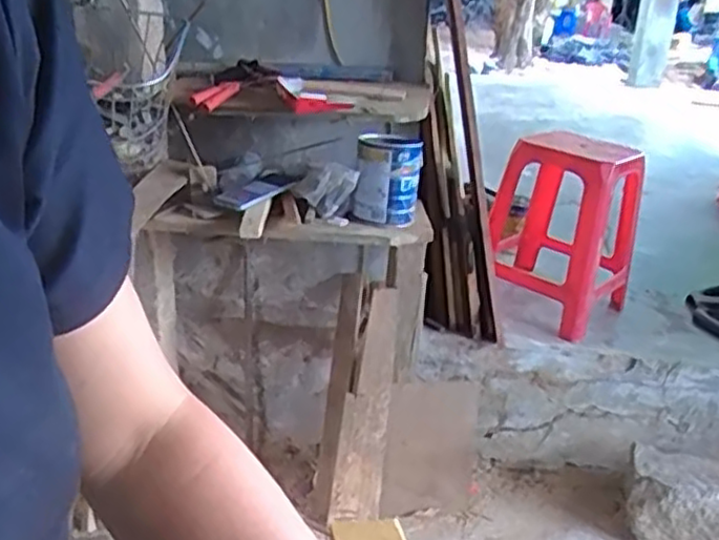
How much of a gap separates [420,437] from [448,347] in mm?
235

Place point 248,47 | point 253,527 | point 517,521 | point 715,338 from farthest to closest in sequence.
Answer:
point 715,338
point 517,521
point 248,47
point 253,527

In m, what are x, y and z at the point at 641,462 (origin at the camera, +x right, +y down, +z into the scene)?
(0.664, 0.453, 1.681)

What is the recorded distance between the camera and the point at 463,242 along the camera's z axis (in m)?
1.65

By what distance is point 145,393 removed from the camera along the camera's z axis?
13.29 inches

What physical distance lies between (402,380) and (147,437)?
132.5cm

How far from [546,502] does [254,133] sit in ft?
3.76

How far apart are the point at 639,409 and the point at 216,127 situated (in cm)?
124.3

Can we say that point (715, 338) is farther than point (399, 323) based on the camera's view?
Yes

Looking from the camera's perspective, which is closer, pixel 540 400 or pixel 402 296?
pixel 402 296

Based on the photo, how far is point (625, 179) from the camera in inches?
70.82

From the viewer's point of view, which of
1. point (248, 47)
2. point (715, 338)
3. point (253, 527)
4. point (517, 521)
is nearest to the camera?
point (253, 527)

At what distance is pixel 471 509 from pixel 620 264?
0.75 m

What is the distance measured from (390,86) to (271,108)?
25.8cm

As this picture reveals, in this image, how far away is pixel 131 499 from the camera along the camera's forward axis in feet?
1.12

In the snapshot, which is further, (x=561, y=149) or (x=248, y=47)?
(x=561, y=149)

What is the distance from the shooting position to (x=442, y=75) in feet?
6.08

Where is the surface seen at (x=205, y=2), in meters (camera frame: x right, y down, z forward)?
(-0.326, -0.564, 1.508)

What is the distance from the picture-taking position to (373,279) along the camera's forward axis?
172.2 cm

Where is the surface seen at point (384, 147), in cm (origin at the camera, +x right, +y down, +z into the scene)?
(5.0, -24.1, 140.6)

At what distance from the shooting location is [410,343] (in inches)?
62.82

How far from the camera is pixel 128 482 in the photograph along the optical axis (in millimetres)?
342

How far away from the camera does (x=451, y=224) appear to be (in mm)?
1756
